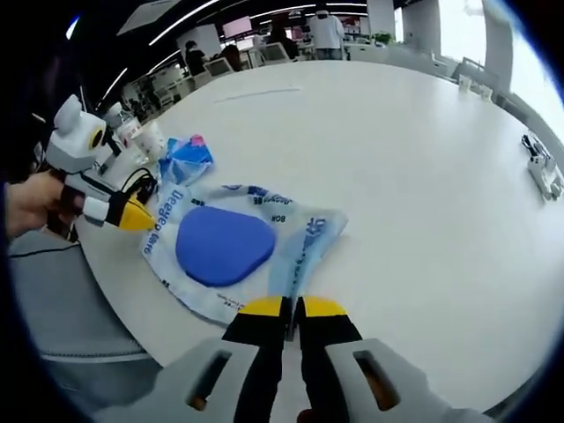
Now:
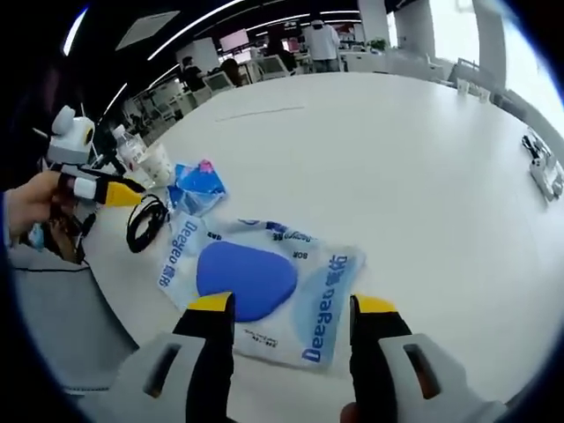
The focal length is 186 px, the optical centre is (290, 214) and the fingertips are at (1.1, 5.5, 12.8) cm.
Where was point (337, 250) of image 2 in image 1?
[316, 213]
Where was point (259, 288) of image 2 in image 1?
[235, 251]
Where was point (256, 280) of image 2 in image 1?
[233, 243]
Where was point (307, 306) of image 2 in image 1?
[283, 271]
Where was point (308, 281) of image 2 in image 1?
[286, 245]
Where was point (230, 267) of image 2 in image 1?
[209, 231]
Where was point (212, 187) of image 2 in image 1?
[201, 158]
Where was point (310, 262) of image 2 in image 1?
[288, 225]
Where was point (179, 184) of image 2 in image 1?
[169, 156]
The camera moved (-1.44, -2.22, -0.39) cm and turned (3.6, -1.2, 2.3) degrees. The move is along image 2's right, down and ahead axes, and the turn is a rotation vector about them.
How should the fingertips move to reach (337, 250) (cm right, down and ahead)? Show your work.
Match in image 1: (316, 213)
Lens distortion: too large to triangulate
Estimated depth ≈ 15.5 cm
Right of the camera ≈ 4.1 cm
Down from the camera ≈ 3.1 cm
From the fingertips = (right, down, depth) - fingertips = (4.1, 3.1, 15.5) - (1.1, 5.5, 12.8) = (3.0, -2.4, 2.7) cm
Would the fingertips close on that exact spot? no
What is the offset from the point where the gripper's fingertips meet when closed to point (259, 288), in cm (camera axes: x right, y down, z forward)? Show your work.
Match in image 1: (235, 251)
Lens distortion: too large to triangulate
Estimated depth ≈ 15.0 cm
Right of the camera ≈ -2.7 cm
Down from the camera ≈ 6.4 cm
From the fingertips = (right, down, depth) - fingertips = (-2.7, 6.4, 15.0) - (1.1, 5.5, 12.8) = (-3.8, 0.9, 2.2) cm
Would the fingertips close on that exact spot? no
